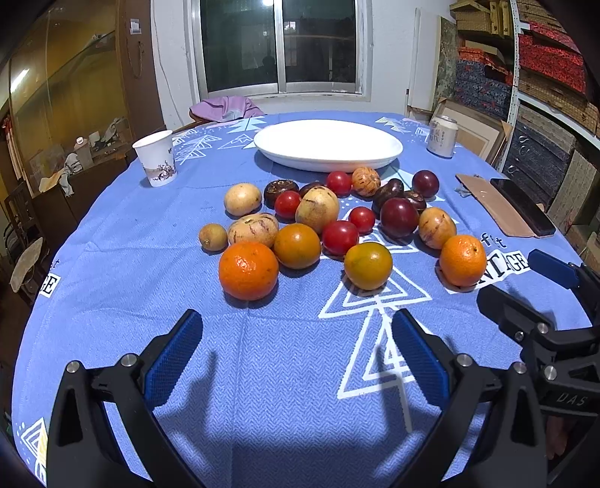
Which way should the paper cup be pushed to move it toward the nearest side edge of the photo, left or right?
left
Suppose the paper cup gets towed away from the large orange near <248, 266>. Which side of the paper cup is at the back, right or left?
right
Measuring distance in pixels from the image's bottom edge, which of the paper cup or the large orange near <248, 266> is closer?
the large orange
